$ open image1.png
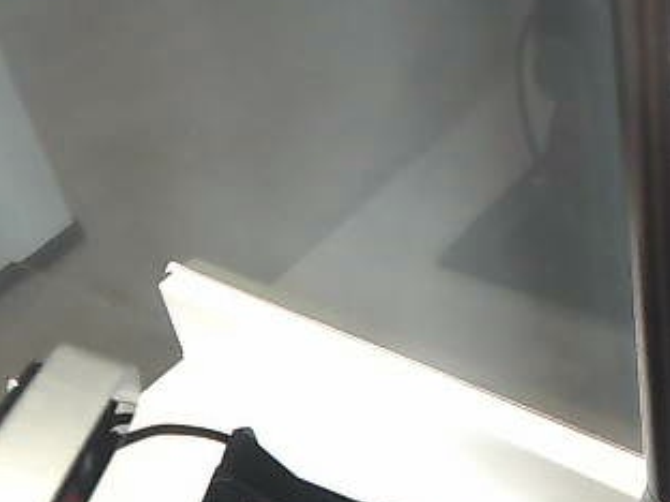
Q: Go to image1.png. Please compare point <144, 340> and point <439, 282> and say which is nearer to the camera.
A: point <439, 282>
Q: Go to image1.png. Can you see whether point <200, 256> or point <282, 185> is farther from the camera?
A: point <200, 256>
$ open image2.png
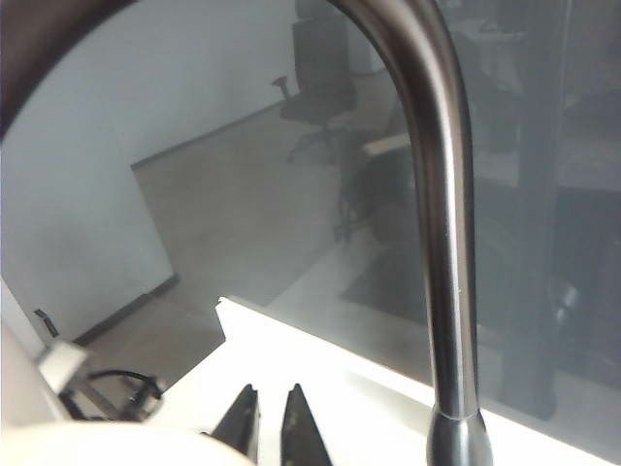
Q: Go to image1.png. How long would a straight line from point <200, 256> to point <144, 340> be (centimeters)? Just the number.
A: 13.3
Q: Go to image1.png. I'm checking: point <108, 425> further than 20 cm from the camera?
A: Yes
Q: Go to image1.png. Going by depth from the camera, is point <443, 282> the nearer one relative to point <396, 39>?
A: No
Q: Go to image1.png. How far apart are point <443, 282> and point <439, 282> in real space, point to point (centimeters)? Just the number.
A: 0.3
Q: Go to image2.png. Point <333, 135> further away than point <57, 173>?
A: No
